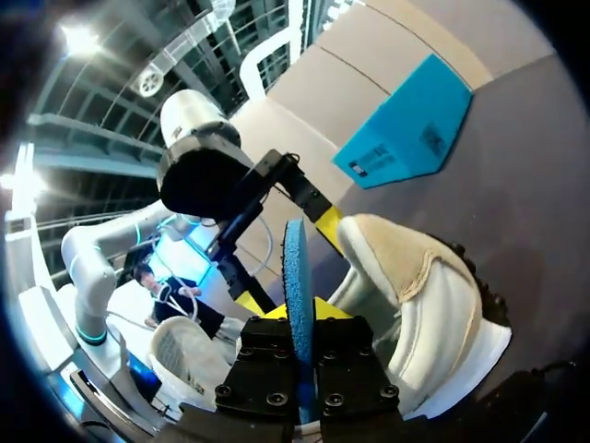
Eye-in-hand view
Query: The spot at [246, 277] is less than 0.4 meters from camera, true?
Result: Yes
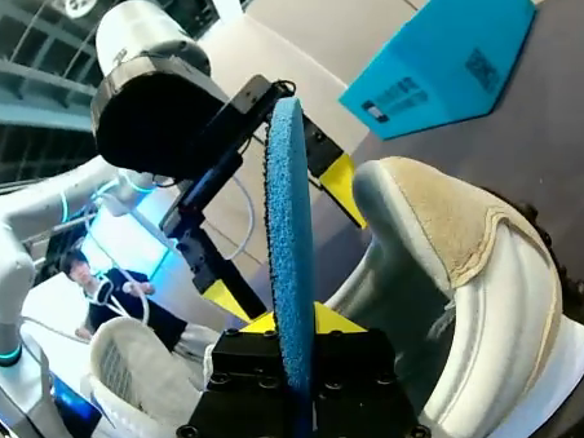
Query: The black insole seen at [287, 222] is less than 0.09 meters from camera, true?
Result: Yes
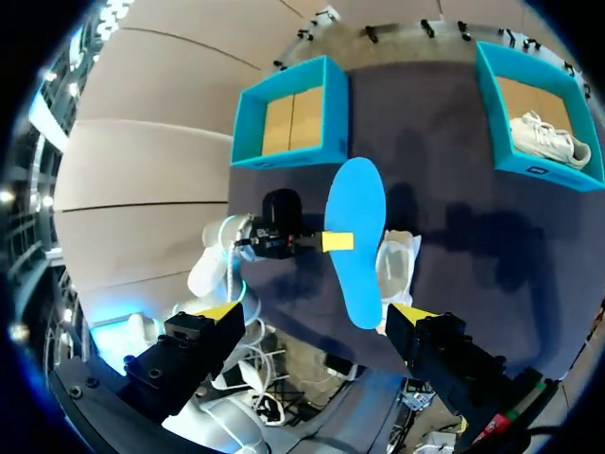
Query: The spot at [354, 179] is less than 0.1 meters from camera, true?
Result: No
